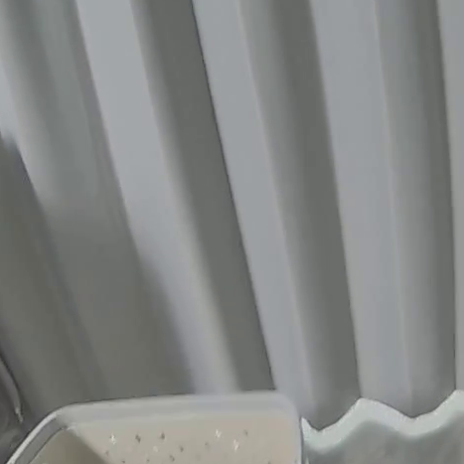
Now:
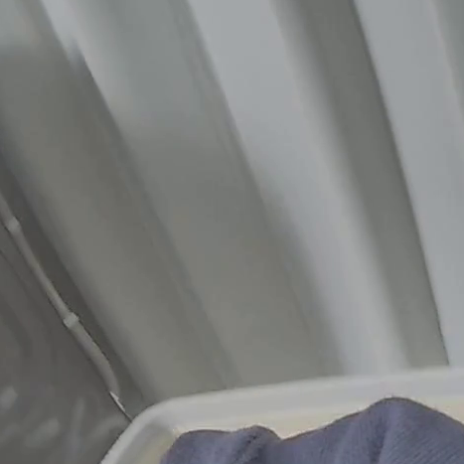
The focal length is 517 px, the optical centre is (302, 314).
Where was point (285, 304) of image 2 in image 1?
[153, 348]
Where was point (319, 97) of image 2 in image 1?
[186, 205]
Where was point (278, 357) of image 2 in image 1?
[146, 388]
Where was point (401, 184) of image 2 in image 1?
[242, 267]
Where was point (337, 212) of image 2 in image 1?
[193, 284]
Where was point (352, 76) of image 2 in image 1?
[211, 191]
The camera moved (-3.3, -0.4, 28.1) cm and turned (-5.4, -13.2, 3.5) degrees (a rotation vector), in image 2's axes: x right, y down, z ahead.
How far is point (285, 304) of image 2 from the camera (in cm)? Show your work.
Match in image 1: (153, 348)
Lens distortion: small
Without the rotation = (153, 348) rotated by (5.4, 13.2, -3.5) degrees = (277, 304)
Shift in x = 277 - 285 = -8 px, too small to triangulate
Depth by eye ~ 83.8 cm
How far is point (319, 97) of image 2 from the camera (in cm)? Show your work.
Match in image 1: (186, 205)
Lens distortion: too large to triangulate
Depth by eye ~ 58.7 cm
